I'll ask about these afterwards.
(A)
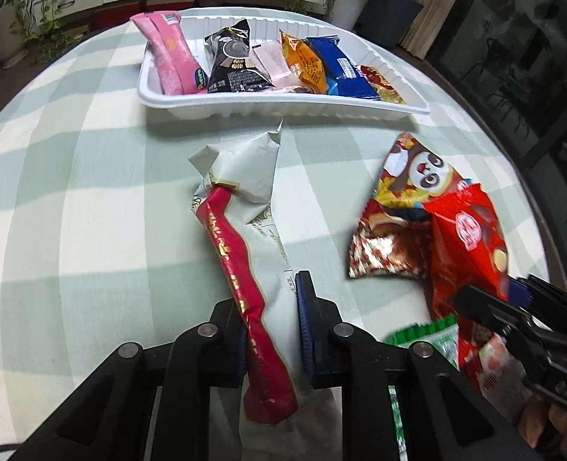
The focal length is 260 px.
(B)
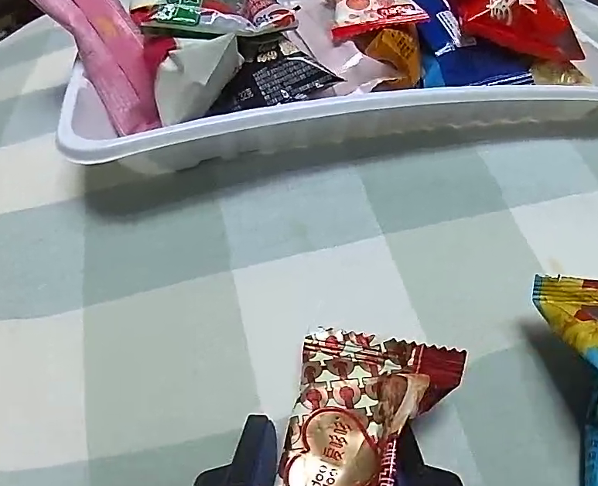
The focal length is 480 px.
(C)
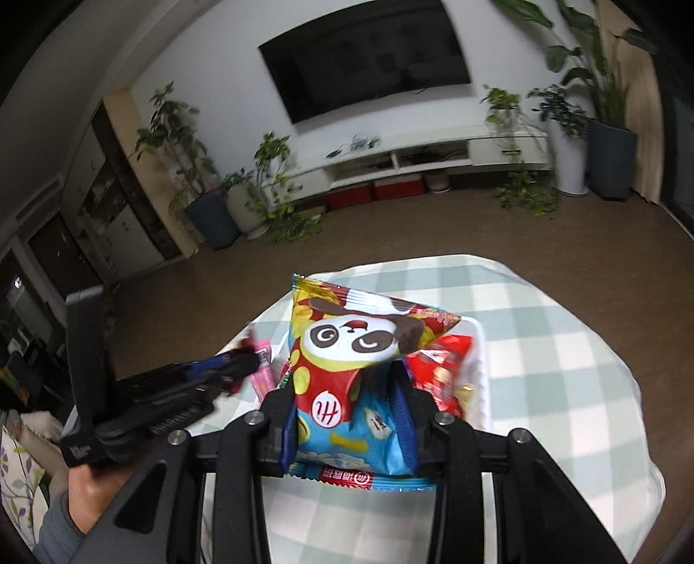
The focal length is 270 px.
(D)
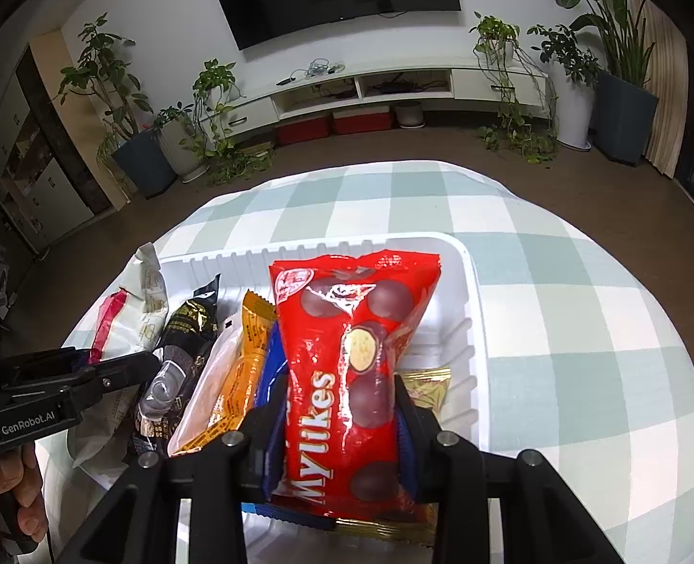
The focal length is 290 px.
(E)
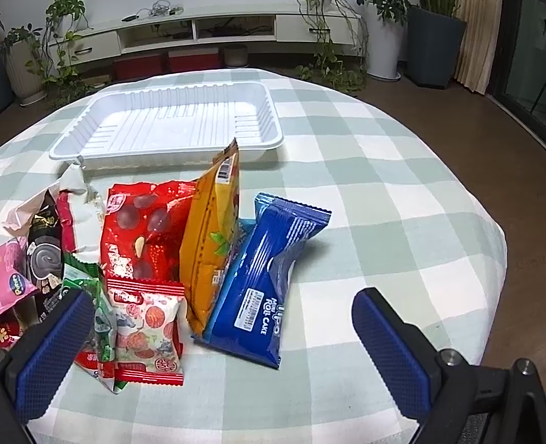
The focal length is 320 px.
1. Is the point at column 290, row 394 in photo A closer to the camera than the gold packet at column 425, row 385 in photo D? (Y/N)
Y
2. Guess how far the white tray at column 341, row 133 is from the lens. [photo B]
19.0 centimeters
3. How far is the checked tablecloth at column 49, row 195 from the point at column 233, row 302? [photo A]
14.2 centimeters
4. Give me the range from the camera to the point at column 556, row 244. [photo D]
18.9 centimeters
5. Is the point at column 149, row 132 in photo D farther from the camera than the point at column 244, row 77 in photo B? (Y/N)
Y
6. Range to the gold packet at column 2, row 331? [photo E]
14.7 centimeters
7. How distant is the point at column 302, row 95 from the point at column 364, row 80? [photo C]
47.7 centimeters
